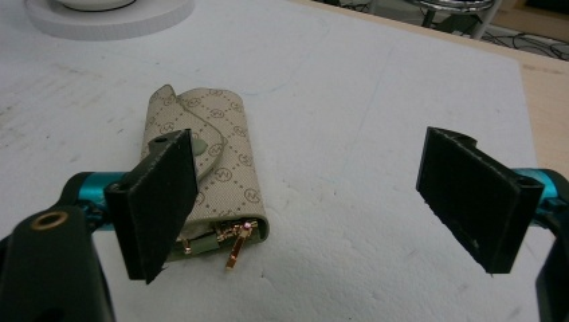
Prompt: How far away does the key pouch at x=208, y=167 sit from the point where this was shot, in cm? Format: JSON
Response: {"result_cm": 14.1}

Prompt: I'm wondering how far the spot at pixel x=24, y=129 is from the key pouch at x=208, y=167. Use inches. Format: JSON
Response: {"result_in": 5.7}

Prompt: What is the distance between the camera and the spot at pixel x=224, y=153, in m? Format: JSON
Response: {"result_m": 0.156}

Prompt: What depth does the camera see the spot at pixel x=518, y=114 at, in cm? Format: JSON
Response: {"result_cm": 24.1}

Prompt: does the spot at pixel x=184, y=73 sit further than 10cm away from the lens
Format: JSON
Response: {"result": true}

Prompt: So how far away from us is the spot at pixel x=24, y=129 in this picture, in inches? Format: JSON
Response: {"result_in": 7.5}

